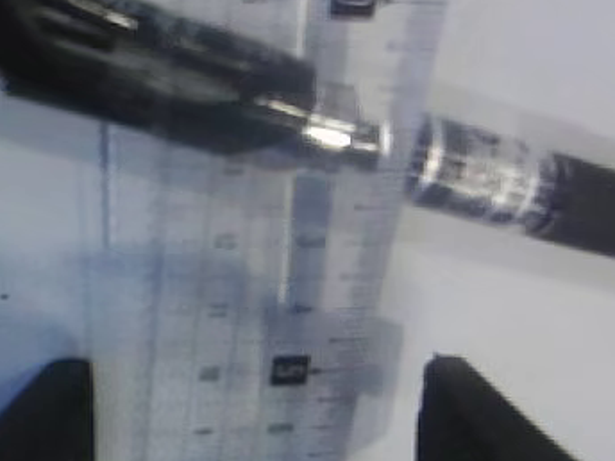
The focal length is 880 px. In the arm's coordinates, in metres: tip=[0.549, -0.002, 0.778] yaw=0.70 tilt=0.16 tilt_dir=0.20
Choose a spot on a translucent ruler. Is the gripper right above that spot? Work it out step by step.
Translucent ruler: at (260, 327)
Where the gripper would land: (255, 412)
Offset right in the picture ≈ 0.000 m
Offset up in the picture ≈ 0.014 m
Picture right, in the arm's axes = (cos(yaw), sin(yaw)) = (cos(0.70), sin(0.70)) = (0.765, 0.644)
Picture up, in the arm's axes = (-sin(yaw), cos(yaw)) = (-0.644, 0.765)
Move = offset right × picture right + offset up × picture up = 0.000 × (0.765, 0.644) + 0.014 × (-0.644, 0.765) = (-0.009, 0.011) m
Goal = tip + move = (0.549, -0.002) + (-0.009, 0.011) = (0.540, 0.009) m
Distance to move = √((-0.009)² + 0.011²) = 0.014 m
Lined up (within 0.02 m)? 0.014 < 0.02, so yes
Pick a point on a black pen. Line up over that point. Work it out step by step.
Black pen: at (115, 41)
Where the gripper would land: (255, 412)
Offset right in the picture ≈ -0.017 m
Offset up in the picture ≈ 0.055 m
Picture right, in the arm's axes = (cos(yaw), sin(yaw)) = (cos(0.70), sin(0.70)) = (0.765, 0.644)
Picture up, in the arm's axes = (-sin(yaw), cos(yaw)) = (-0.644, 0.765)
Move = offset right × picture right + offset up × picture up = -0.017 × (0.765, 0.644) + 0.055 × (-0.644, 0.765) = (-0.048, 0.031) m
Goal = tip + move = (0.549, -0.002) + (-0.048, 0.031) = (0.501, 0.029) m
Distance to move = √((-0.048)² + 0.031²) = 0.057 m
Lined up before moving (within 0.02 m)? 0.057 ≥ 0.02, so no
